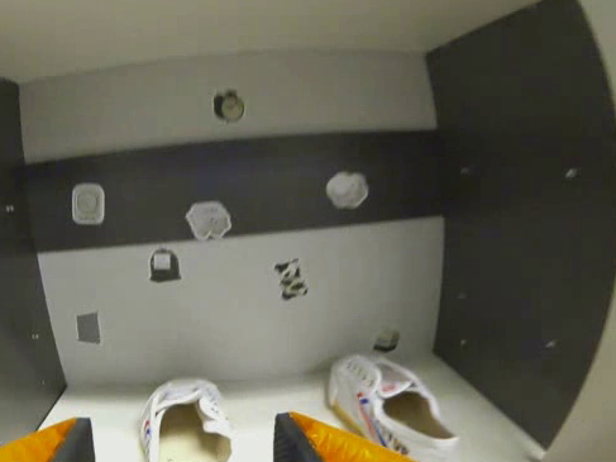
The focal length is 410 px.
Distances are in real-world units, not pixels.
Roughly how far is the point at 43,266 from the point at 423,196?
0.476 meters

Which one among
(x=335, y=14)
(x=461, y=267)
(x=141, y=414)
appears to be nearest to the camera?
(x=335, y=14)

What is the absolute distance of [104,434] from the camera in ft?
1.108

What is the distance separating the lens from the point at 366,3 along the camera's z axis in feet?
0.988

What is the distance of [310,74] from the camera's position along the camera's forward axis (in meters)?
0.443

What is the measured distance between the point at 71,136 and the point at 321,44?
308mm

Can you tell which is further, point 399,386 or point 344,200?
point 344,200

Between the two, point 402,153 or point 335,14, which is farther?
point 402,153

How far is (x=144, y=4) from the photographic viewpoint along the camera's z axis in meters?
0.248

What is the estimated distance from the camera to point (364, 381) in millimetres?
363

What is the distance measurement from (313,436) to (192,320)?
1.190 feet

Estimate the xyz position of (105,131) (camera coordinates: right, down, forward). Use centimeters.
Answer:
(-21.7, -12.9, 39.3)

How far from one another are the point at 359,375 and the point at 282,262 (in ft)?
0.568

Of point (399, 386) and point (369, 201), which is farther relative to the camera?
point (369, 201)

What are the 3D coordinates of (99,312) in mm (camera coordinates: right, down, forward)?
(-243, 112, 424)

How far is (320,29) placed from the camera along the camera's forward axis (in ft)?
1.196

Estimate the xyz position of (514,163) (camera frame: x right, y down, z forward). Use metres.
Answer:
(0.207, -0.070, 0.354)

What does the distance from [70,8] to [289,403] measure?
494mm

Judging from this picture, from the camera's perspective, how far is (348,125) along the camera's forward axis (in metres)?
0.465

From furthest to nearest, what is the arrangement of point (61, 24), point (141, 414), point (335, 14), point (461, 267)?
point (461, 267), point (141, 414), point (335, 14), point (61, 24)

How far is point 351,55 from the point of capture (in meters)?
0.450

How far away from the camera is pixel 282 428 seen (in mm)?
135

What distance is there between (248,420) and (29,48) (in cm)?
48.7
